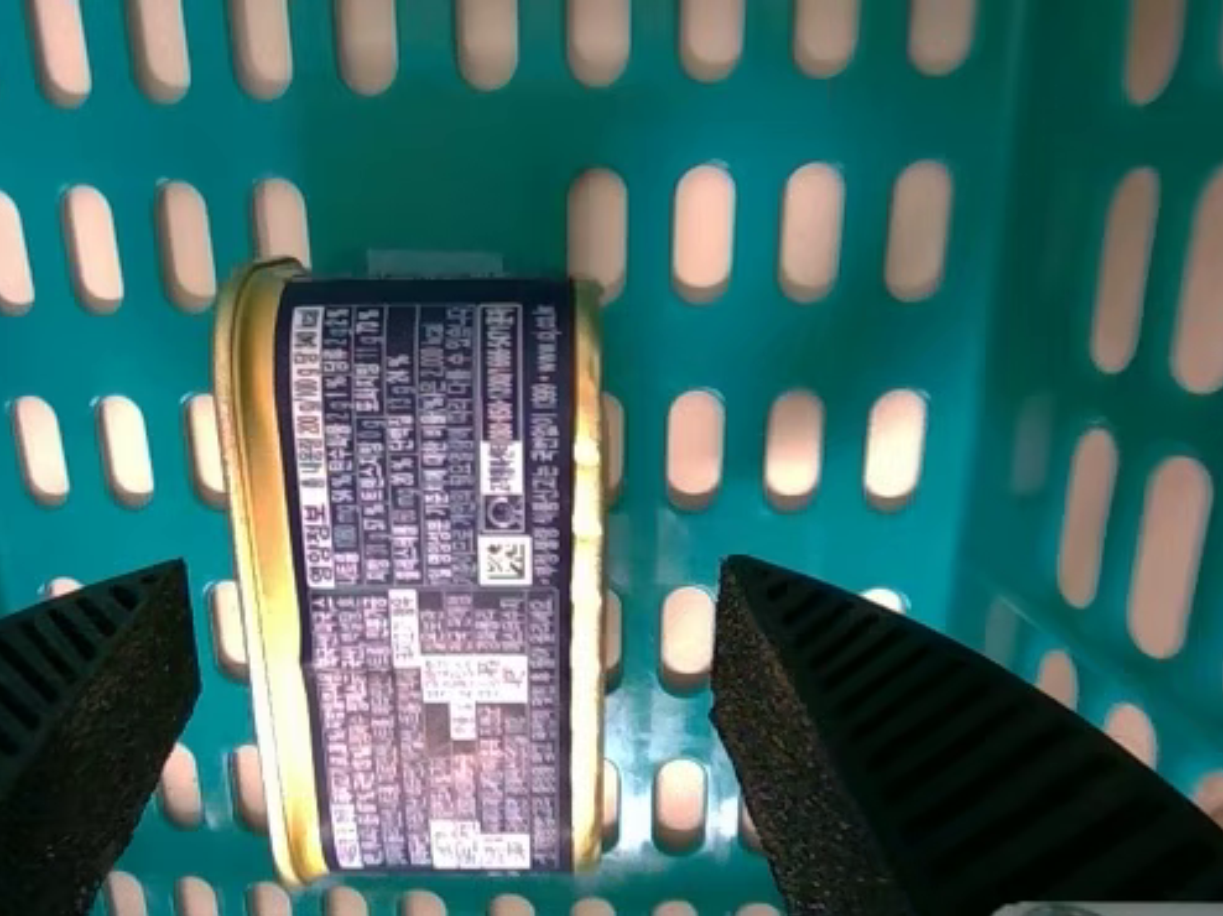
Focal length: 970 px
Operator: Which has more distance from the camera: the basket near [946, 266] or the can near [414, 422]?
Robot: It's the basket.
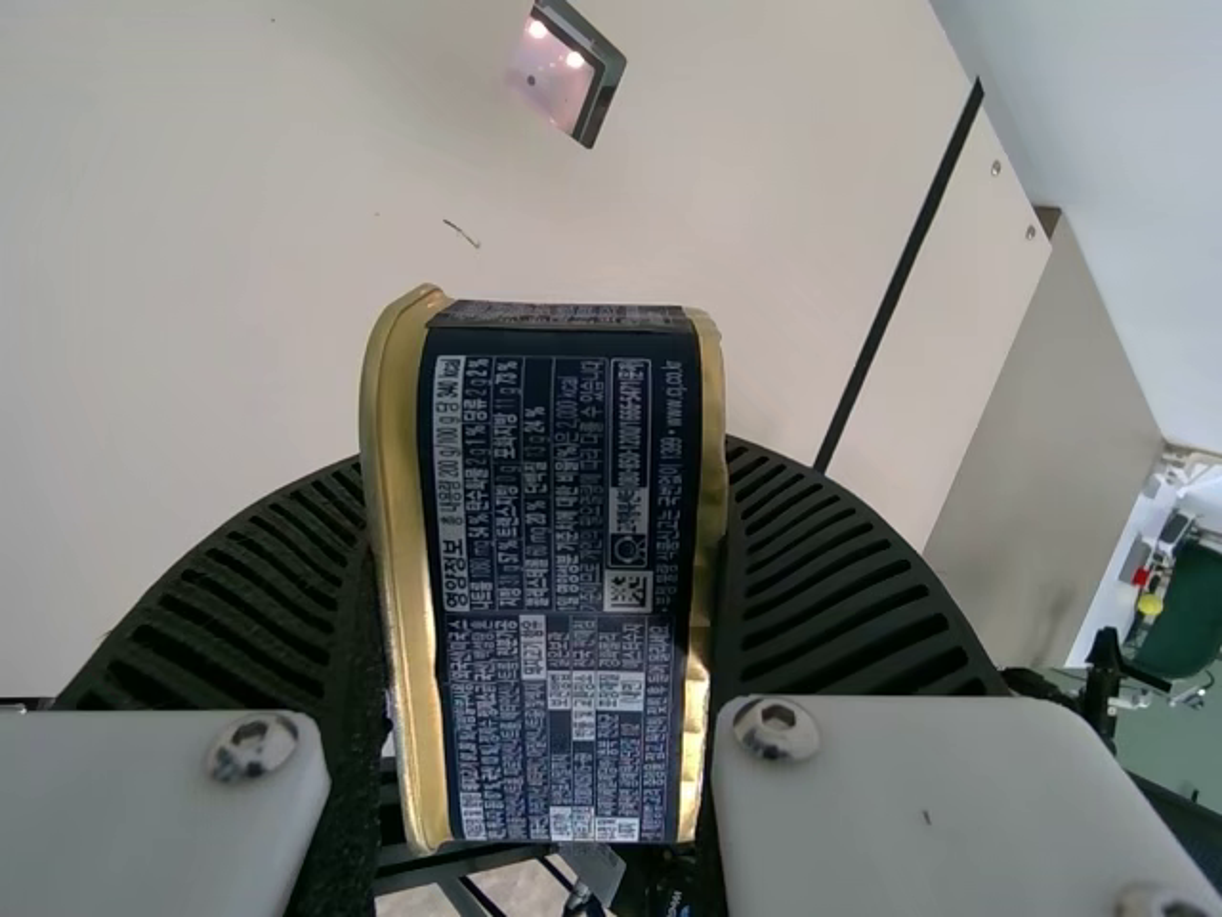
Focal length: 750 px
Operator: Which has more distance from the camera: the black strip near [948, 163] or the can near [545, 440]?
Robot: It's the black strip.
